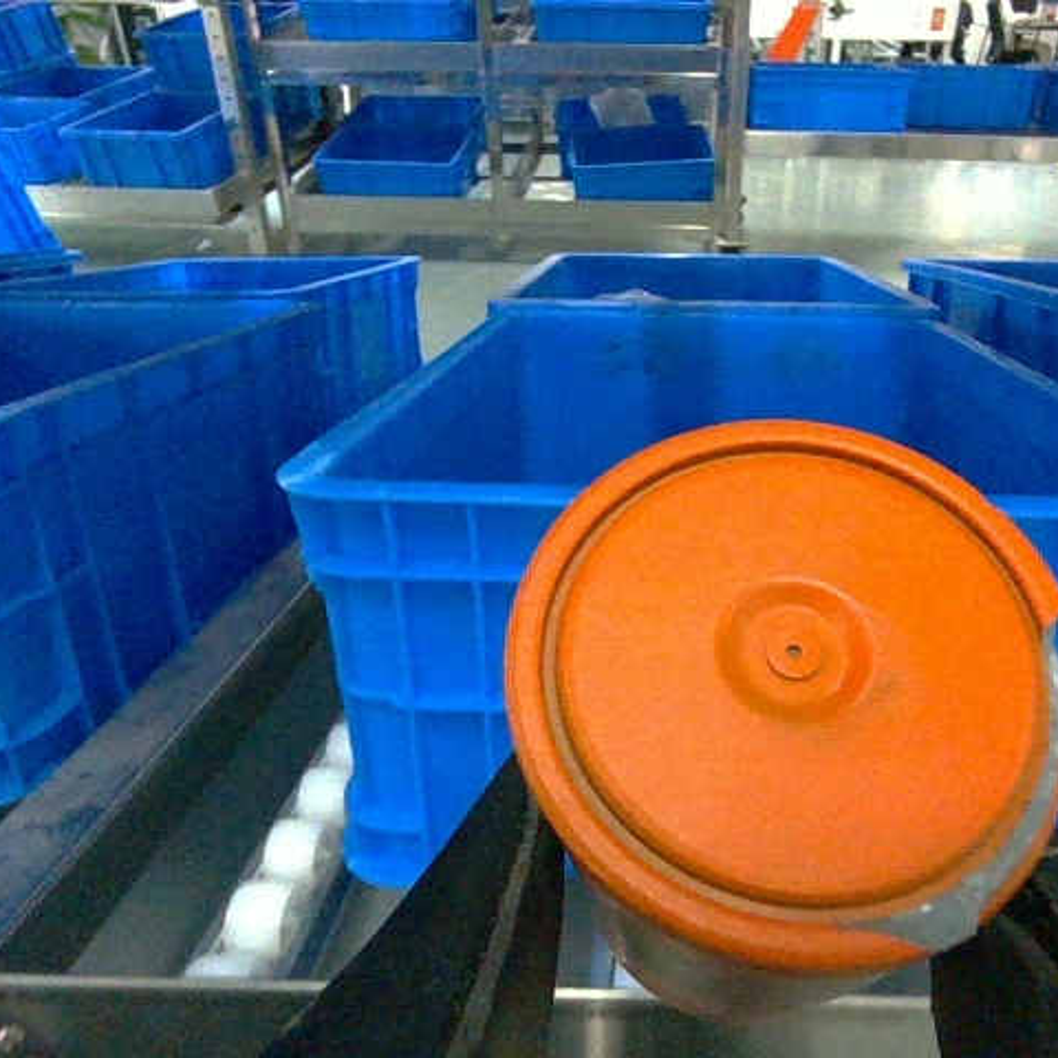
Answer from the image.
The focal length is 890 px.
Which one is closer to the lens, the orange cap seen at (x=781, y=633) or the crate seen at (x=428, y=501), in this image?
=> The orange cap.
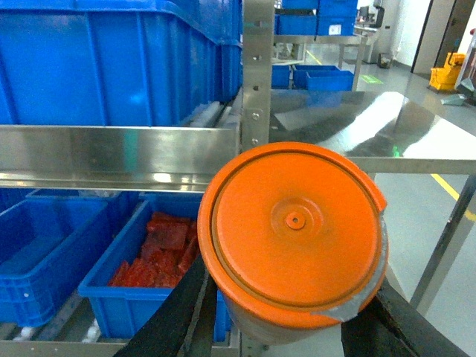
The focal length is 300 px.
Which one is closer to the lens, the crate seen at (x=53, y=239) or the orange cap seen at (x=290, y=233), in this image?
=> The orange cap.
